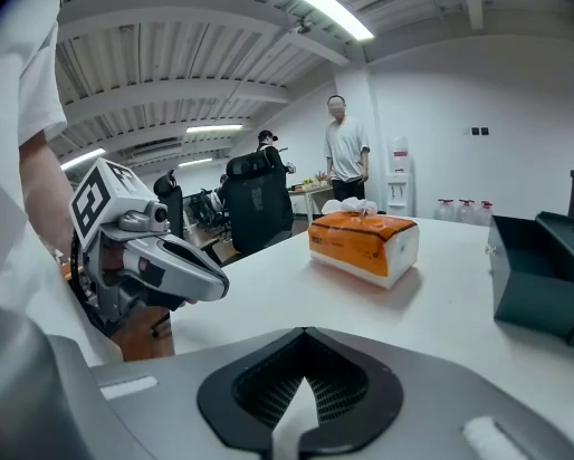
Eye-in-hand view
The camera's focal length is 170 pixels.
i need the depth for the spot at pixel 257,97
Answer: about 2.85 meters
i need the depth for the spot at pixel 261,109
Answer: about 3.89 meters
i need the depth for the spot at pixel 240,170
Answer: about 1.10 meters
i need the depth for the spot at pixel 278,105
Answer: about 3.47 meters
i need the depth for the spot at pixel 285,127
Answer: about 3.51 meters
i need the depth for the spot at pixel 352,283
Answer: about 0.21 meters
